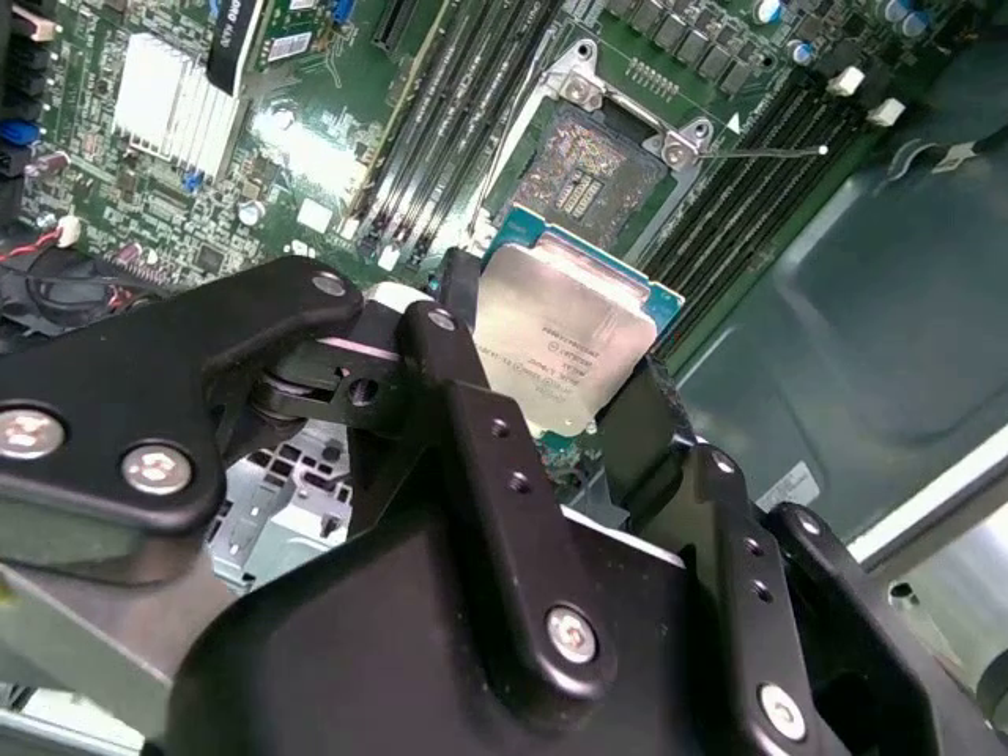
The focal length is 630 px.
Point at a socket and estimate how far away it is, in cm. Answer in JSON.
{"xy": [591, 167], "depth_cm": 25.8}
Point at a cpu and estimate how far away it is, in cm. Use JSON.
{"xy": [569, 333], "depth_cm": 14.3}
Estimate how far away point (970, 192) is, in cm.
19.8
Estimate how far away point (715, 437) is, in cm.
25.9
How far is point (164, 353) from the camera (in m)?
0.073
